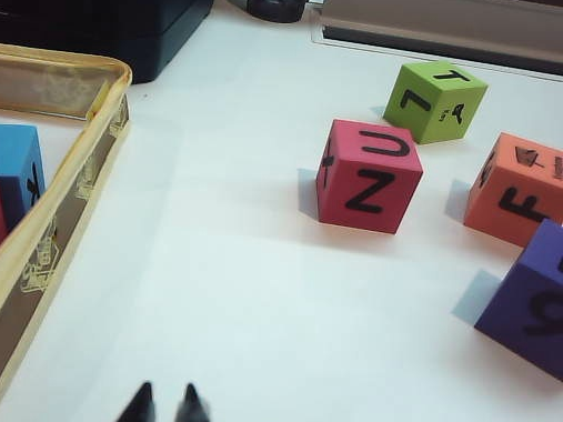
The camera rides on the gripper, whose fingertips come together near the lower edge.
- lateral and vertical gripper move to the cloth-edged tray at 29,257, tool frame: left: 71 millimeters, down: 44 millimeters
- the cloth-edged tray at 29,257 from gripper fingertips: 137 millimeters
